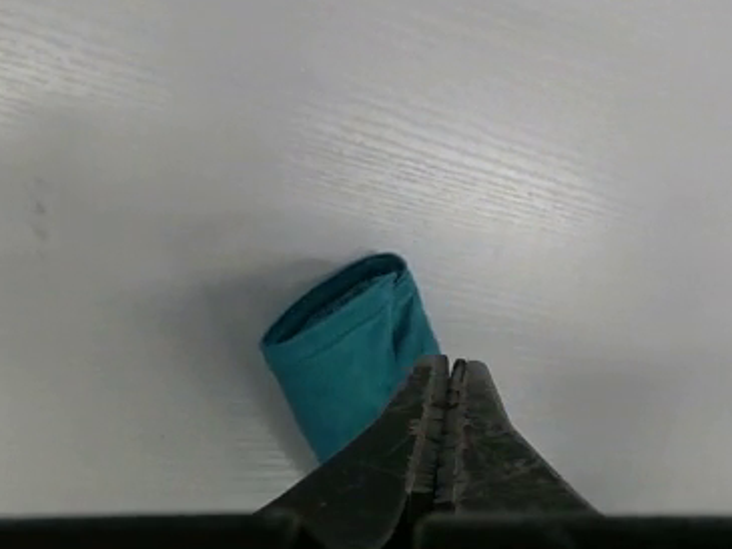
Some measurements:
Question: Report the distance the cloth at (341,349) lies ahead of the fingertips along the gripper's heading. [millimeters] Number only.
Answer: 71

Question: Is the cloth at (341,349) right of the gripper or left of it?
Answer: left

